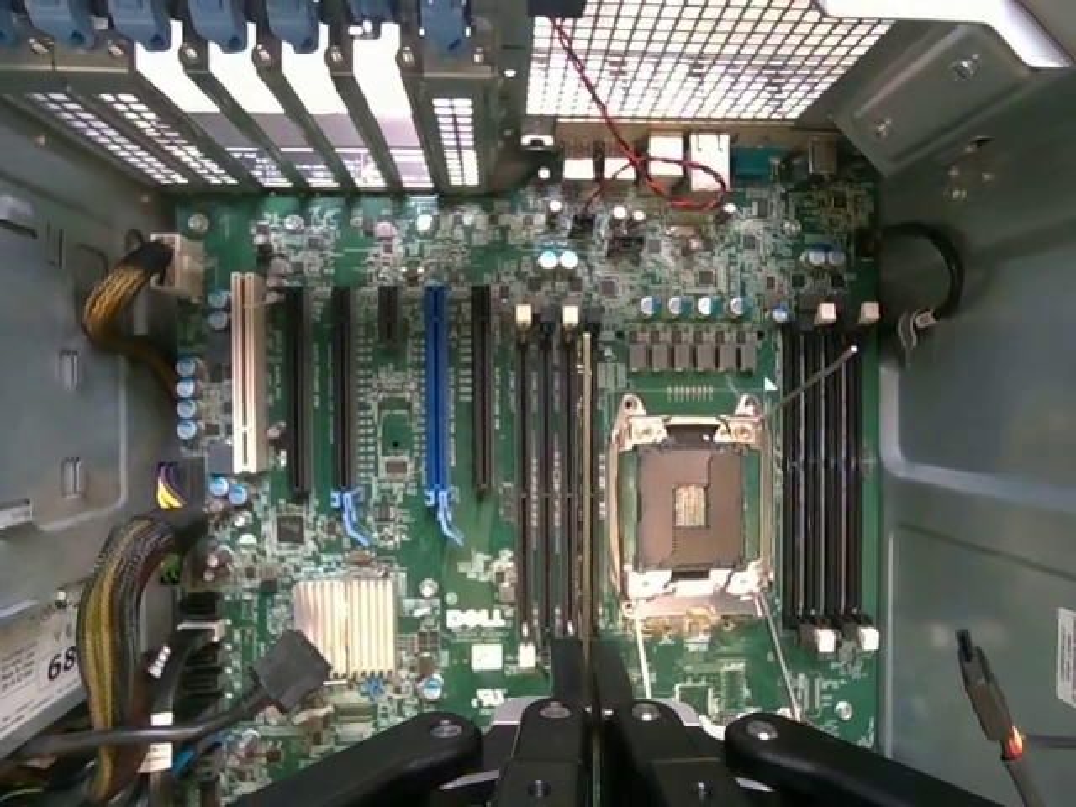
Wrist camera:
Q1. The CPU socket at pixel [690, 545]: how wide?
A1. approximately 7.7 centimeters

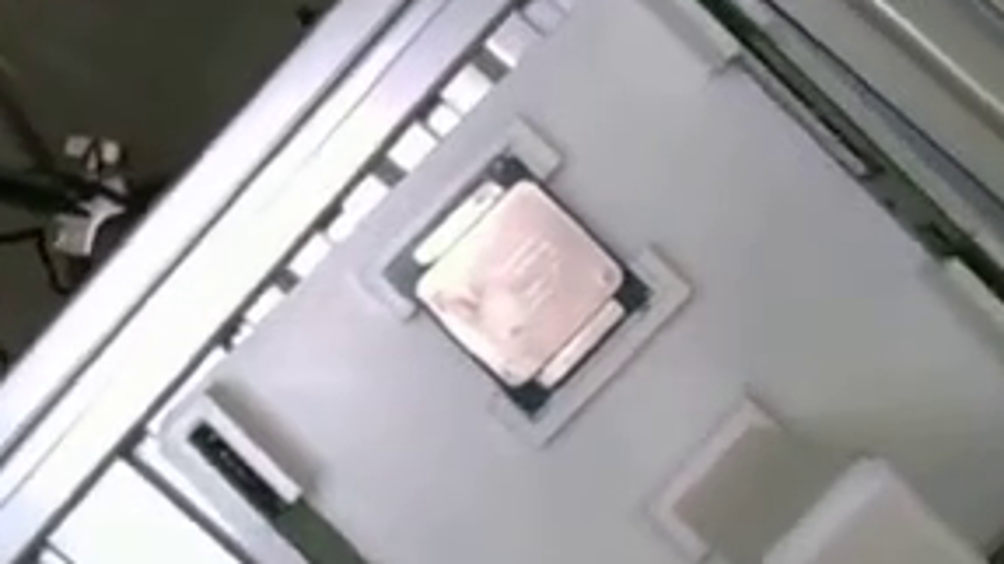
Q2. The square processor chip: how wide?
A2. approximately 5.1 centimeters

